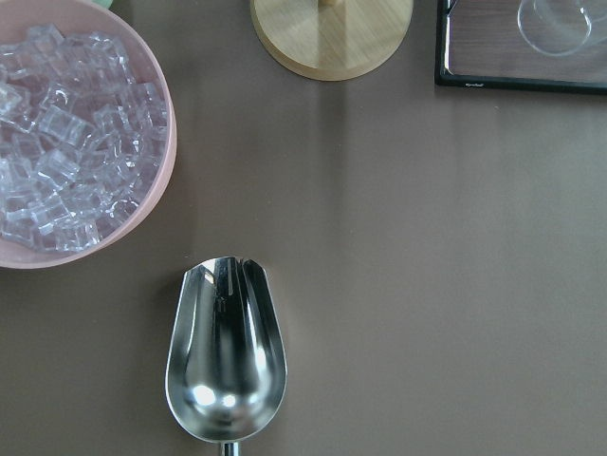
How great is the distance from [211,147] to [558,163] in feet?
1.040

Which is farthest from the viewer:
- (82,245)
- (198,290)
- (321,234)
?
(321,234)

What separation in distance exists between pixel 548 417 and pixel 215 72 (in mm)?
430

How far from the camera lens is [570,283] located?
0.391 metres

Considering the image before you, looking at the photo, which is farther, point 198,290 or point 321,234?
point 321,234

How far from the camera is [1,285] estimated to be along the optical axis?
39.5 centimetres

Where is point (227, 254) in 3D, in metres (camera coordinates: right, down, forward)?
(-0.070, 0.025, 0.396)

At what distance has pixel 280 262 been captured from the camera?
1.296ft

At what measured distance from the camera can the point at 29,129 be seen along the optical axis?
35.3 cm

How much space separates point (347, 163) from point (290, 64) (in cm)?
10.5

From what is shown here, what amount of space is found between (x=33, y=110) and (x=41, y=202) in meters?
0.080

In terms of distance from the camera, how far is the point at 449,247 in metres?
0.395

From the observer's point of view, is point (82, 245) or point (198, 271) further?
point (198, 271)

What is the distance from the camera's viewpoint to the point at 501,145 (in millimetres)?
402

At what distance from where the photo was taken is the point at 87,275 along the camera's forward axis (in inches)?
15.57

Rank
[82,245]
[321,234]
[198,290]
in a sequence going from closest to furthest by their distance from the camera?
1. [82,245]
2. [198,290]
3. [321,234]

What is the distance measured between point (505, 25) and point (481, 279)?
235 mm

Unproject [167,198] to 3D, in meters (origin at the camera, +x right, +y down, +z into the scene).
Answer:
(-0.125, -0.026, 0.401)

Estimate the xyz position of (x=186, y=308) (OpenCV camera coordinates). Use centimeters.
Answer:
(-9.9, 6.8, 36.6)

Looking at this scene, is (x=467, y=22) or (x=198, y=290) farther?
(x=467, y=22)

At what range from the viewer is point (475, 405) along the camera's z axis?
15.09 inches

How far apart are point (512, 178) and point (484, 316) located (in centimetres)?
12.8

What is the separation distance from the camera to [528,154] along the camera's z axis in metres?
0.401
